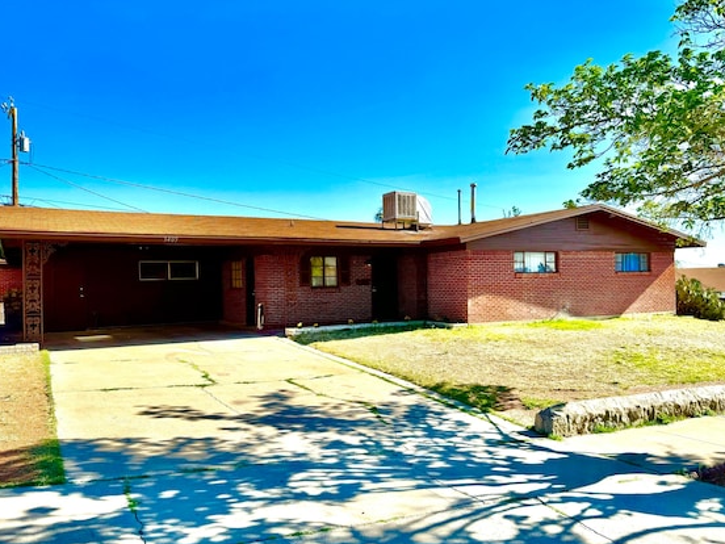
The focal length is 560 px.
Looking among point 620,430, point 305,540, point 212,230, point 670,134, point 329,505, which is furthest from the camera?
point 212,230

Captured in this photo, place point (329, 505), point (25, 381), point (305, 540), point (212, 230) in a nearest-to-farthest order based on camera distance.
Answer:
point (305, 540)
point (329, 505)
point (25, 381)
point (212, 230)

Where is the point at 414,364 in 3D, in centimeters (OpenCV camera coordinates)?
(111, 197, 1176)

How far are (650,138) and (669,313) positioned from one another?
56.1 feet

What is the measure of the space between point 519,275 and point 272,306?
26.2 ft

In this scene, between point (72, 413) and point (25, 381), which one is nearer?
point (72, 413)

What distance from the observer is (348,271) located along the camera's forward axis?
60.0ft

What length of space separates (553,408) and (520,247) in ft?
37.5

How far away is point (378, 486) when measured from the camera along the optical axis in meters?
5.11

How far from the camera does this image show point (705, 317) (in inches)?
828

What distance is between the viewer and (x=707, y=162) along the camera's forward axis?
23.1 feet

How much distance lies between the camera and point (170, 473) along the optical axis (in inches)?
209

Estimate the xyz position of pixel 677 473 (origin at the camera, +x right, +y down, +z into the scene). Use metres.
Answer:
(3.25, 2.08, 5.59)

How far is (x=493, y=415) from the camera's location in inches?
317

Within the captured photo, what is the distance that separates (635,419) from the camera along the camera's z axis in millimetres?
7569

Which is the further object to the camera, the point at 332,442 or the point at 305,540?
the point at 332,442

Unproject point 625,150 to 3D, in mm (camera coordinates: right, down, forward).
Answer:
(3519, -1621, 7336)

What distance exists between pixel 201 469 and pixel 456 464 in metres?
2.62

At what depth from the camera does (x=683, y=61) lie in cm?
636

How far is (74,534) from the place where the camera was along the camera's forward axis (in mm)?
3881

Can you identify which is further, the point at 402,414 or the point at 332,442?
the point at 402,414

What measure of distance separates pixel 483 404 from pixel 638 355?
623cm

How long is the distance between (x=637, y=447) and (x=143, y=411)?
6.44 m
